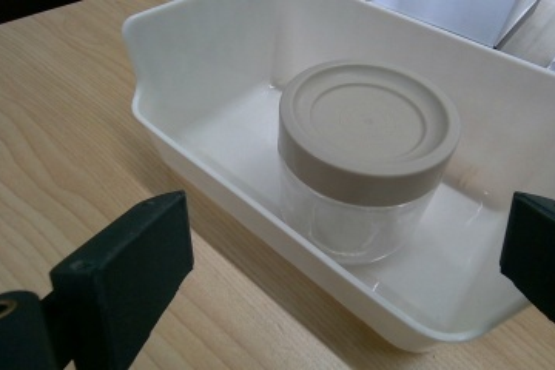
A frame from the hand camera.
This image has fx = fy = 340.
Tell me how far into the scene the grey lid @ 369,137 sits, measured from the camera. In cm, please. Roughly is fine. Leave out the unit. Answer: 14
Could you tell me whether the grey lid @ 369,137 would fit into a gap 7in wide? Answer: yep
